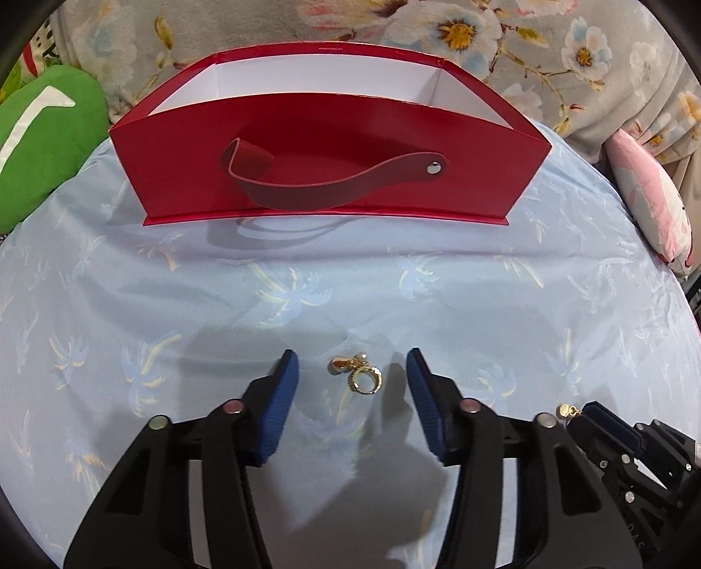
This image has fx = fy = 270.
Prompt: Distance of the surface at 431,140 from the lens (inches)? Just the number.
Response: 5.9

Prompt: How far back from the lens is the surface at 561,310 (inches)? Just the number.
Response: 6.5

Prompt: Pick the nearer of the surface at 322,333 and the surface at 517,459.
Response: surface at 517,459

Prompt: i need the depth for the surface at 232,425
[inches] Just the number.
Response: 2.6

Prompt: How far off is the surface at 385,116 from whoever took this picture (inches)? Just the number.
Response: 5.3

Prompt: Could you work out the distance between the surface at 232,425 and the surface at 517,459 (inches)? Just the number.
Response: 3.5

